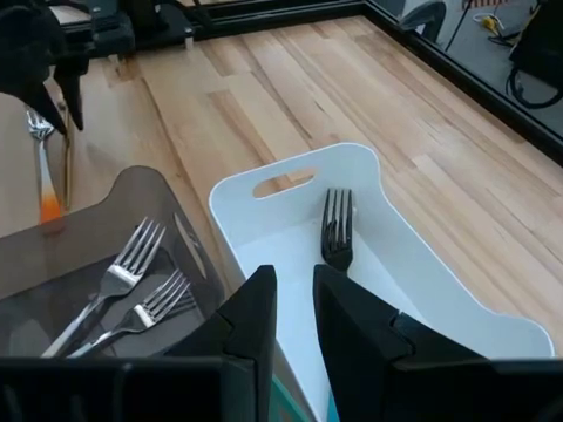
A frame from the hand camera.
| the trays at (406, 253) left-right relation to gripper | right |
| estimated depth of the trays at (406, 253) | 29 cm |
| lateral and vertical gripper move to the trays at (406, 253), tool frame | right by 10 cm / down by 8 cm |
